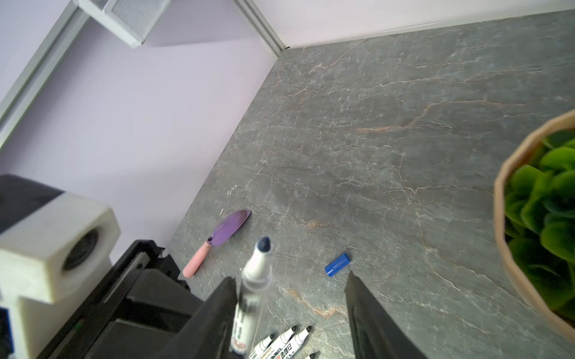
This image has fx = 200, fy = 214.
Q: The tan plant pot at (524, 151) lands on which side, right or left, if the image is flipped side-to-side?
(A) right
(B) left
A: (B) left
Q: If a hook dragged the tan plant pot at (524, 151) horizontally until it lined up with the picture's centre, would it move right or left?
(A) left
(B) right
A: (A) left
